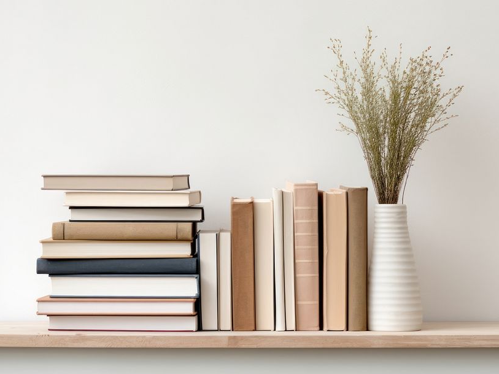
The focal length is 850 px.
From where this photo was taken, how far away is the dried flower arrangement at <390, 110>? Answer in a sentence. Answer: Relative to the camera, the dried flower arrangement at <390, 110> sits at a depth of 1.31 metres.
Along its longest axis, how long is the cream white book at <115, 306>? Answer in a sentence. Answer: A ruler laid along the cream white book at <115, 306> would read about 0.24 metres.
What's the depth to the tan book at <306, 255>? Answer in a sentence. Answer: Measured from the camera, the tan book at <306, 255> is 1.30 metres away.
